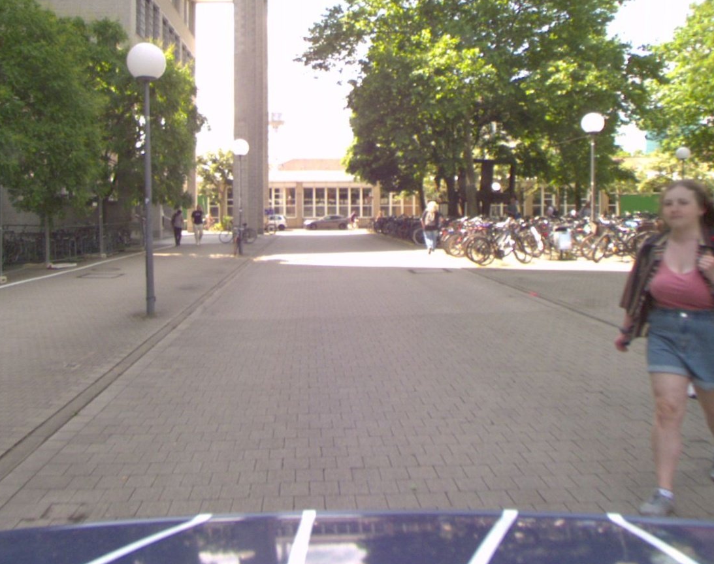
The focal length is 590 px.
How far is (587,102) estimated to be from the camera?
24578 mm

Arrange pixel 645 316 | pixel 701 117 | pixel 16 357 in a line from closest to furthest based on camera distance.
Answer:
pixel 645 316, pixel 16 357, pixel 701 117

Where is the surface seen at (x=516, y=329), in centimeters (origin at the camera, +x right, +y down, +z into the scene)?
(207, 59, 822)

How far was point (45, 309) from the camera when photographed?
31.4 ft

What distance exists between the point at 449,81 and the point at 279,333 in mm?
17243

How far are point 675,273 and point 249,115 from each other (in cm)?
2625

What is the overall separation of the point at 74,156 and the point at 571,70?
55.9 ft

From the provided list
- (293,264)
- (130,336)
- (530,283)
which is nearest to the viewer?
(130,336)

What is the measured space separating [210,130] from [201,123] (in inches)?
22.2

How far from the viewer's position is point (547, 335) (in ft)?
25.8

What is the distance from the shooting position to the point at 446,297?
11125mm

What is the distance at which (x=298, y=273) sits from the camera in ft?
50.6

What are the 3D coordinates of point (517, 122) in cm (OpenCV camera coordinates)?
(839, -859, 3168)

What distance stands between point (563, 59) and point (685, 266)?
77.3 feet

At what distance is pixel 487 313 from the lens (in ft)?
30.8

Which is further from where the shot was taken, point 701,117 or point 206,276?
point 701,117

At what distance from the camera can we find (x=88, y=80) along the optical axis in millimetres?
17904

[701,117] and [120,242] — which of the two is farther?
[701,117]

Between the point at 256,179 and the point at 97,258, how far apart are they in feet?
50.7

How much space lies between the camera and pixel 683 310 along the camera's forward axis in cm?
319

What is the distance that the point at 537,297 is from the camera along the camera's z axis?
10.6 metres

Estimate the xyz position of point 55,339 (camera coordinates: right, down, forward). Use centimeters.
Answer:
(-388, 73, 744)

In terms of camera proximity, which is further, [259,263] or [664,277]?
[259,263]
